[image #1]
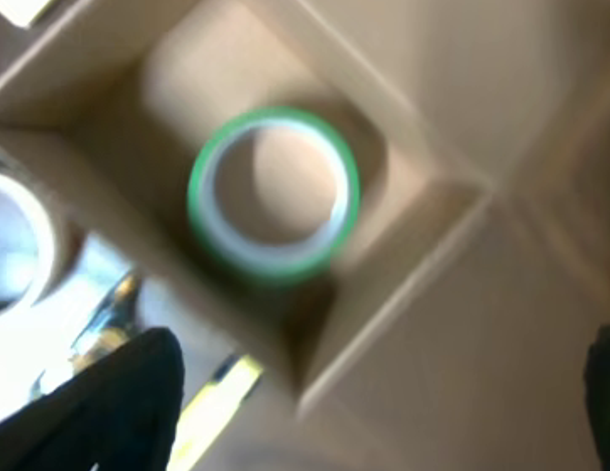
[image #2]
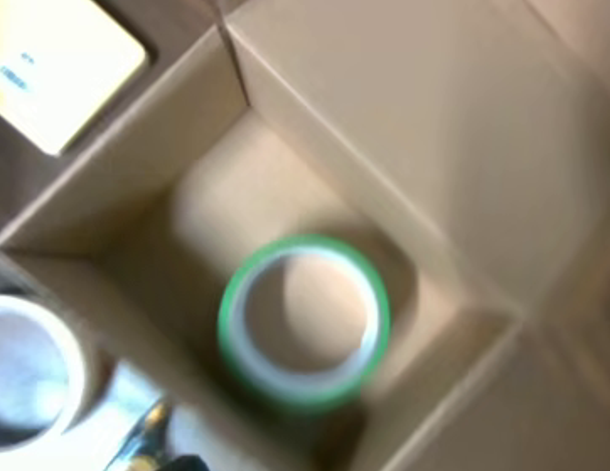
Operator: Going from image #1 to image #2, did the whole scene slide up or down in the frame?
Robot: down
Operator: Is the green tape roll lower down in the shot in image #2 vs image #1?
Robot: yes
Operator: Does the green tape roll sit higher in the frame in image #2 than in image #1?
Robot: no
